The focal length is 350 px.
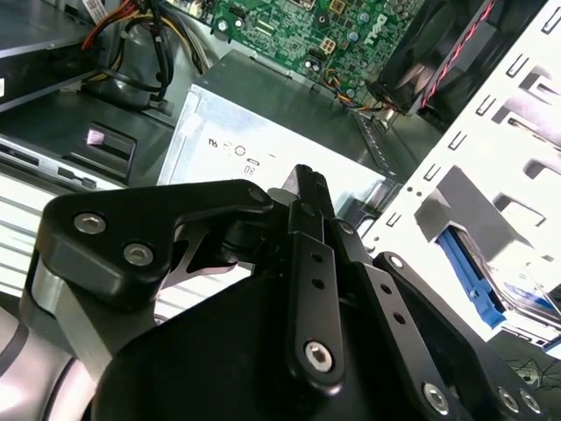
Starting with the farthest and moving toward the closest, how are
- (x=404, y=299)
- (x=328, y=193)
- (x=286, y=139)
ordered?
(x=286, y=139) > (x=328, y=193) > (x=404, y=299)

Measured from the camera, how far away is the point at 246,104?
208mm

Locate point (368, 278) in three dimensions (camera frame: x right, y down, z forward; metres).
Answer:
(0.024, 0.019, 0.094)

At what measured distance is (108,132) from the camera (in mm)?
215

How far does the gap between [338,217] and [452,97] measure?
0.098 m

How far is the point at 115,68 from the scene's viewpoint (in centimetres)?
32.6

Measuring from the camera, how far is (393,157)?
10.30 inches

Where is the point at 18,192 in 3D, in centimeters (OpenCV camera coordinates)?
(-16.9, -1.0, 22.3)

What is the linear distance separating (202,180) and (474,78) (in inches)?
6.62

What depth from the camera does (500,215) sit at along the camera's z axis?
294mm

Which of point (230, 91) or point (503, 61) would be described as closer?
point (503, 61)

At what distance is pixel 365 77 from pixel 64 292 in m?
0.311

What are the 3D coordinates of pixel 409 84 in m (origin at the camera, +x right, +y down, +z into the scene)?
(0.084, -0.080, 0.223)

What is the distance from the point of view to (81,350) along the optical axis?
7.0 cm

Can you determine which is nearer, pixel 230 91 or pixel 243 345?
pixel 243 345

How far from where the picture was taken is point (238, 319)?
0.239ft

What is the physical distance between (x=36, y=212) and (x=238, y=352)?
229mm

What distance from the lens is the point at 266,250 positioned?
0.110 m

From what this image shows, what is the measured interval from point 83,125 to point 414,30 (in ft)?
0.883

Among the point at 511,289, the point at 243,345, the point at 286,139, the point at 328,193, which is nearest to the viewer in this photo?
the point at 243,345

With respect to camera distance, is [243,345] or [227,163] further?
[227,163]

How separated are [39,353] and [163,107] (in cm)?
31.2

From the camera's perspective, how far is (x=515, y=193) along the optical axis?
391 millimetres
